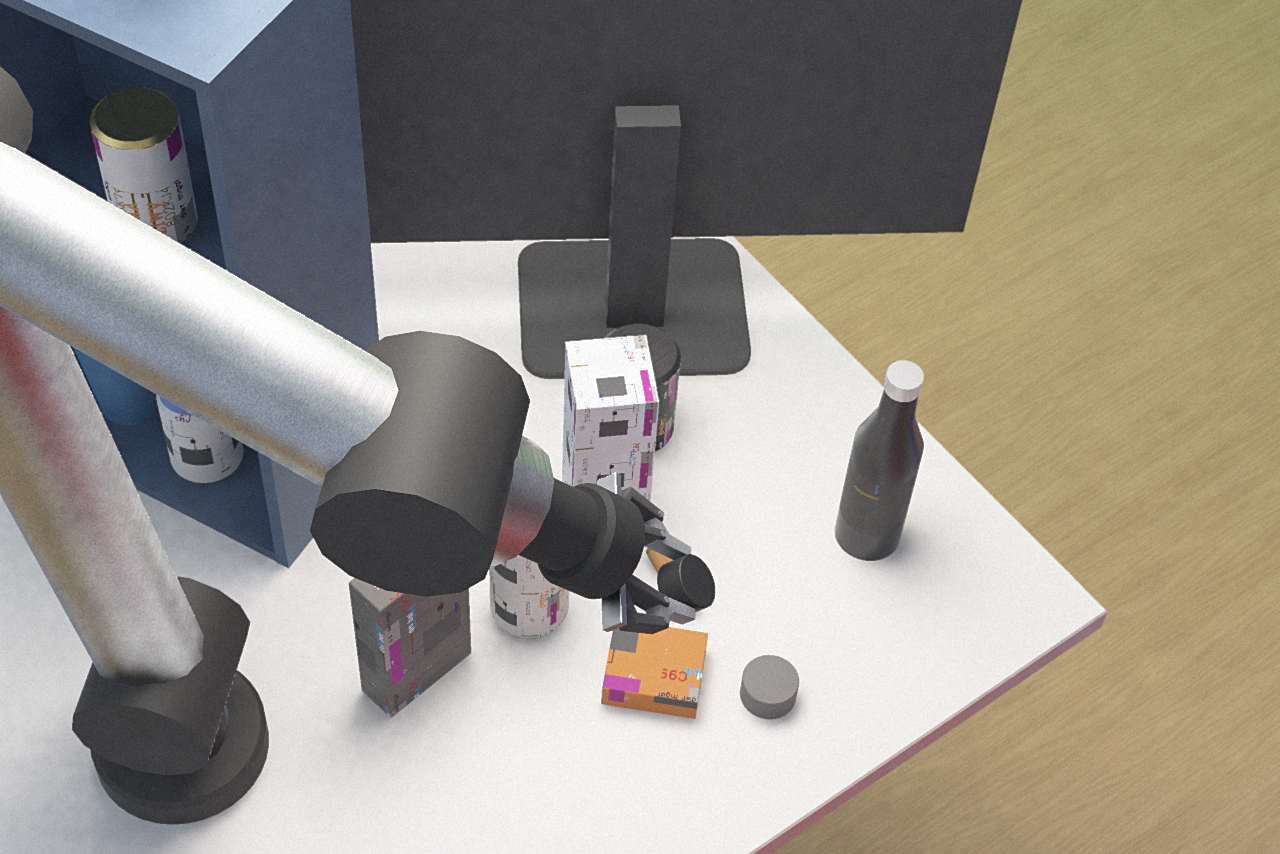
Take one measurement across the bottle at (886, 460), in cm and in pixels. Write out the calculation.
Physical span ~ 5.8 cm
Opposite edges: (851, 452), (918, 468)
Span in the image = sqrt((918 - 851)**2 + (468 - 452)**2) = 69 px
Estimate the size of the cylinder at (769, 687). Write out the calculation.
Physical span ~ 5.3 cm
Opposite edges: (769, 655), (769, 718)
Span in the image = 718 - 655 = 63 px
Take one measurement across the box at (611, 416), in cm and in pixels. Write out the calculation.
Physical span ~ 8.0 cm
Opposite edges: (564, 415), (657, 418)
Span in the image = sqrt((657 - 564)**2 + (418 - 415)**2) = 93 px
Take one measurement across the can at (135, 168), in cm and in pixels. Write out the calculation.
Physical span ~ 6.3 cm
Opposite edges: (102, 175), (186, 160)
Span in the image = sqrt((186 - 102)**2 + (175 - 160)**2) = 85 px
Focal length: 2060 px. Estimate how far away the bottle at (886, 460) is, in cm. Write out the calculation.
Depth = focal length * physical span / span in the image = 2060 * 5.8 / 69 = 173.2 cm
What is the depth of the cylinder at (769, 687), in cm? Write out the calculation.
Depth = focal length * physical span / span in the image = 2060 * 5.3 / 63 = 173.3 cm
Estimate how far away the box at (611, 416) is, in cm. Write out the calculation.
Depth = focal length * physical span / span in the image = 2060 * 8.0 / 93 = 177.2 cm
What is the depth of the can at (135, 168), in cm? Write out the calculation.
Depth = focal length * physical span / span in the image = 2060 * 6.3 / 85 = 152.7 cm
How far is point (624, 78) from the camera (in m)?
1.758
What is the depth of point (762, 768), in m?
1.717
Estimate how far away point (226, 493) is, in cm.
184.3
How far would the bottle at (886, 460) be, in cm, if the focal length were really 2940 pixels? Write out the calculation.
Depth = focal length * physical span / span in the image = 2940 * 5.8 / 69 = 247.1 cm
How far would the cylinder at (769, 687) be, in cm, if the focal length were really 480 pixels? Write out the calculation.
Depth = focal length * physical span / span in the image = 480 * 5.3 / 63 = 40.4 cm
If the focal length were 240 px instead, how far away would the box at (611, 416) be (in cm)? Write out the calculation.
Depth = focal length * physical span / span in the image = 240 * 8.0 / 93 = 20.6 cm
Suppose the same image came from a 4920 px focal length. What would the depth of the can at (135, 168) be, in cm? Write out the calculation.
Depth = focal length * physical span / span in the image = 4920 * 6.3 / 85 = 364.7 cm
